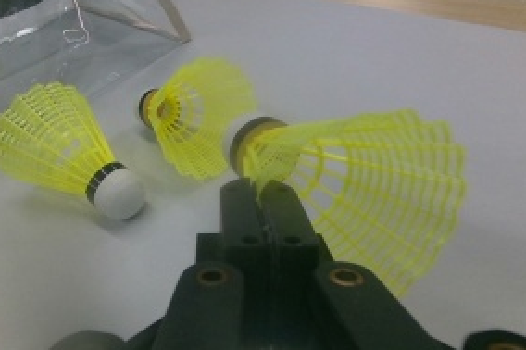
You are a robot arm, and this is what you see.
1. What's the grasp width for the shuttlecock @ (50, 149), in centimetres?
6.7 centimeters
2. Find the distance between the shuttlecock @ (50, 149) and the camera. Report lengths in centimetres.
20.7 centimeters
